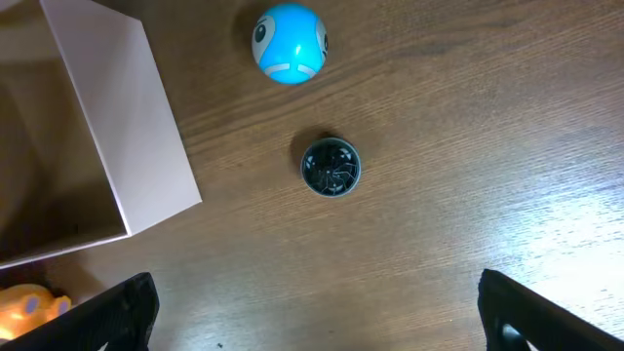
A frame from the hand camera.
For a two-finger grasp, how wide is the smaller dark round disc in centimetres? Number only. Answer: 5.1
between the blue rounded toy at (289, 40) and the orange toy at (31, 307) which is further from camera Answer: orange toy
Give me the range from the camera to the smaller dark round disc. (Unit: centimetres) Number only. Answer: 27.4
